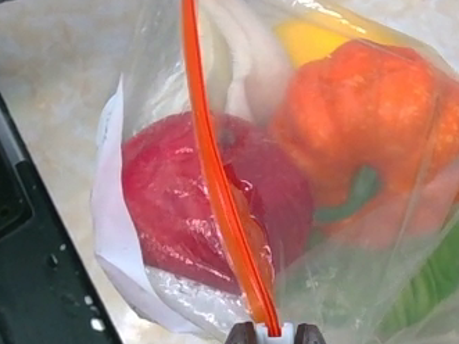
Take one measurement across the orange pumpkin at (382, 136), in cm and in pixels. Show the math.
Actual size ≈ 7.0 cm
Edges: (337, 49), (432, 232)
Size in the image = √((432 − 337)² + (232 − 49)²) = 206 px
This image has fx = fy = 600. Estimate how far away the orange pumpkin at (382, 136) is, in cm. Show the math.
Distance = focal length × actual size ÷ size in the image = 600 × 7.0 ÷ 206 = 20.4 cm
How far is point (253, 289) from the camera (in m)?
0.14
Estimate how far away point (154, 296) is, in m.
0.17
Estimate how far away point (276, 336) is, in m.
0.13
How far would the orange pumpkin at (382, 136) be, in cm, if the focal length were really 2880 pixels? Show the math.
Distance = focal length × actual size ÷ size in the image = 2880 × 7.0 ÷ 206 = 97.9 cm
